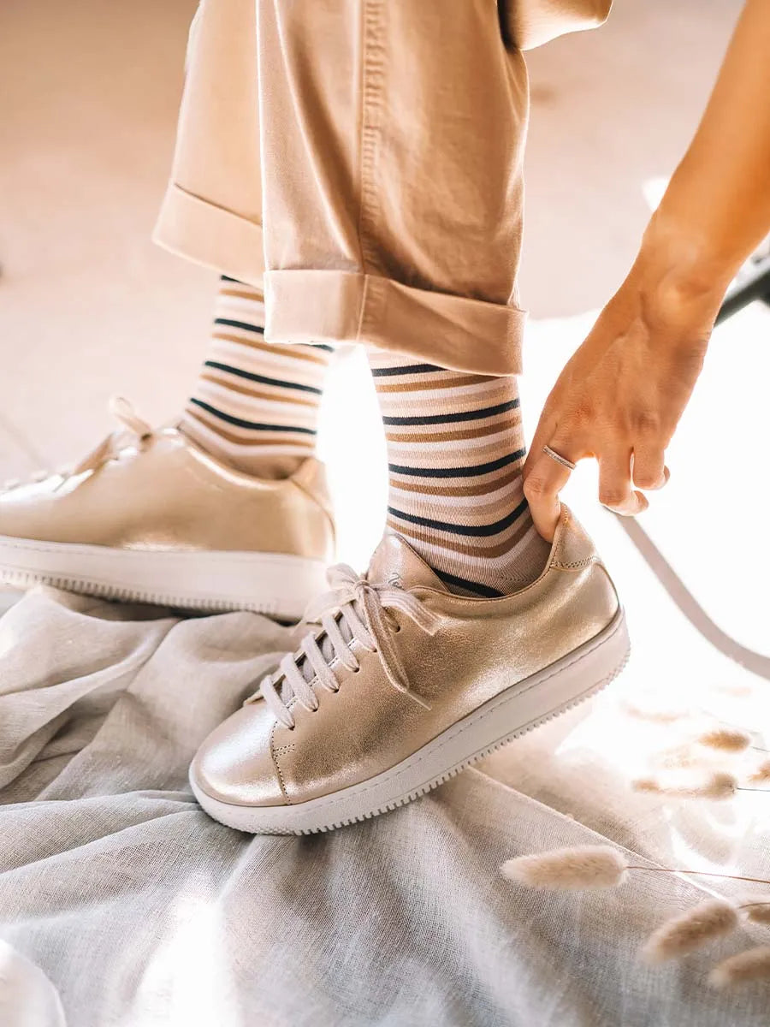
Input: Can I get the width of the striped sock at column 458, row 474? Tell me briefly.
Output: Around 84 mm across.
Input: What's the real length of the gold metallic sneaker at column 409, row 689, longest dimension? Tell me briefly.
Output: Somewhere around 264 mm.
Input: How far into the scene is the white rubber sole at column 446, row 745, counting from the camera? Tell me briefly.
Output: Somewhere near 603 mm.
Input: Estimate, in the real 3D scene, the distance from the white rubber sole at column 446, row 745 to the striped sock at column 458, row 474. Tell me briefly.
Output: Around 154 mm, point to point.
